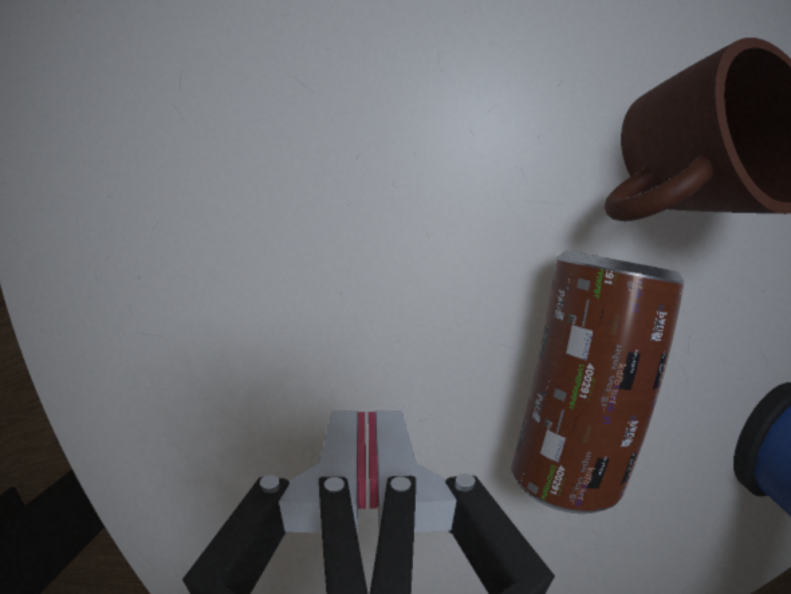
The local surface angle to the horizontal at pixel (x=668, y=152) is 89 degrees.
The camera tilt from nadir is 10 degrees.
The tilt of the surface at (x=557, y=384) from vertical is 29 degrees.
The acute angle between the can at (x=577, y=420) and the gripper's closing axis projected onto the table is 83 degrees.
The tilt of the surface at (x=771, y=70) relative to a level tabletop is 90 degrees.
